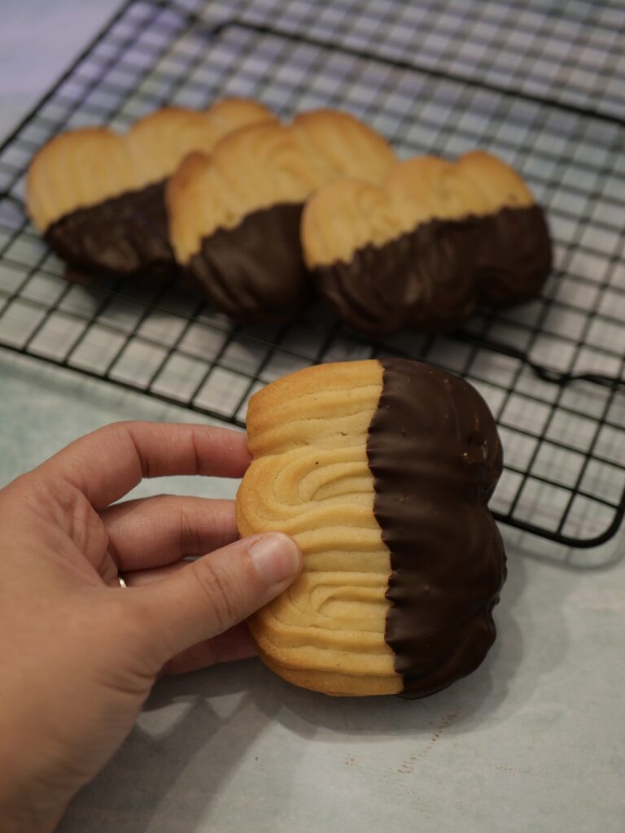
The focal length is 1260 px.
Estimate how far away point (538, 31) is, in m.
0.546
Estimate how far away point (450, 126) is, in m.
0.508
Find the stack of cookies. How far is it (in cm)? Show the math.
Position in the image: (293, 215)
Edges: (27, 182), (548, 253)
Apparent size = √((548 - 27)² + (253 - 182)²) = 526 px
Real size ≈ 17.6 cm
Distance from the camera = focal length · real size / apparent size = 1260 · 17.6 / 526 = 42.2 cm
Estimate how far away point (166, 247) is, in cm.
42.7
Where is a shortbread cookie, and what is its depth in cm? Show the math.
Position in the image: (377, 526)
Edges: (361, 361), (389, 691)
Apparent size = √((389 - 361)² + (691 - 361)²) = 331 px
Real size ≈ 9.0 cm
Distance from the camera = focal length · real size / apparent size = 1260 · 9.0 / 331 = 34.3 cm
